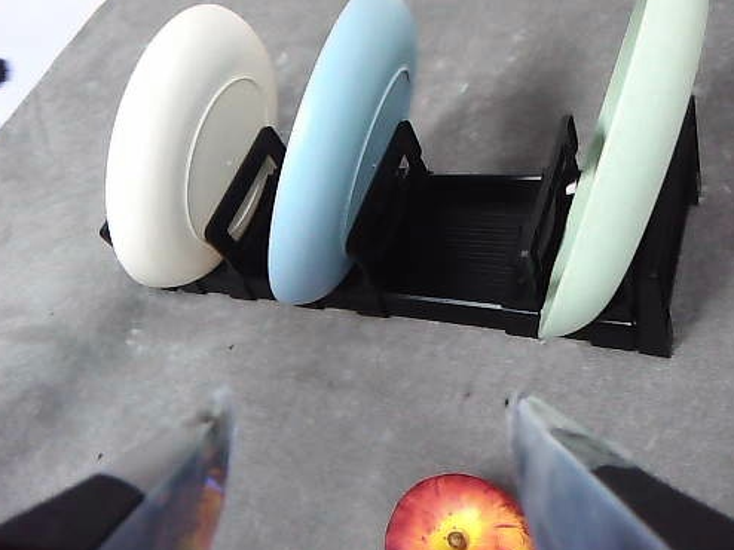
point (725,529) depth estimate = 3.3 inches.
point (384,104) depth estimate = 14.2 inches.
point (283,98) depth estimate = 25.9 inches.
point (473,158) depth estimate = 20.1 inches.
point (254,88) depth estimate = 19.0 inches.
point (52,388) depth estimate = 21.7 inches.
